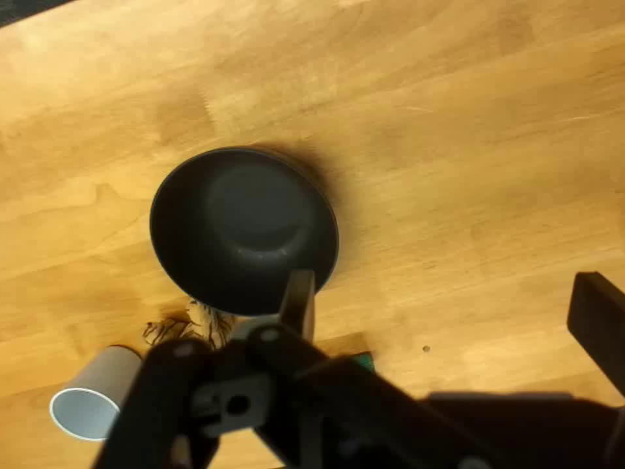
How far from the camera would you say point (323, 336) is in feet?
1.847

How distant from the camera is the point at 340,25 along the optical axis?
0.413 m

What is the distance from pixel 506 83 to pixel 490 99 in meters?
0.018

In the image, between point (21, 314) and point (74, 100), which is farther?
point (21, 314)

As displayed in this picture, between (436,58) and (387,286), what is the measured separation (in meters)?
0.241

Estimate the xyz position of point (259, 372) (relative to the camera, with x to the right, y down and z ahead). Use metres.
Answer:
(-0.012, 0.031, 0.110)

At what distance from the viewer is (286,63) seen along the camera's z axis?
0.432 metres

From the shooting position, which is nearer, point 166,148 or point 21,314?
point 166,148

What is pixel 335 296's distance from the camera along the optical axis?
0.536 m

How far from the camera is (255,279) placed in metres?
0.506

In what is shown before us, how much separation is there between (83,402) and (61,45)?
38.1cm

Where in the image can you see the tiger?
[207,322]

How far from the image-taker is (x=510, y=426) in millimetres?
85

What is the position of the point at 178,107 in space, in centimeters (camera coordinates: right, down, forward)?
(-12.4, -11.9, 46.0)

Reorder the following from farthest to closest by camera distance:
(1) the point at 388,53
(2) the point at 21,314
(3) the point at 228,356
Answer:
1. (2) the point at 21,314
2. (1) the point at 388,53
3. (3) the point at 228,356

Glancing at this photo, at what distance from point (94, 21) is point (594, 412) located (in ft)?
1.567

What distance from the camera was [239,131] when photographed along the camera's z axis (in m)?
0.465

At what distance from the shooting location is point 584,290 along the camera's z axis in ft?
0.475
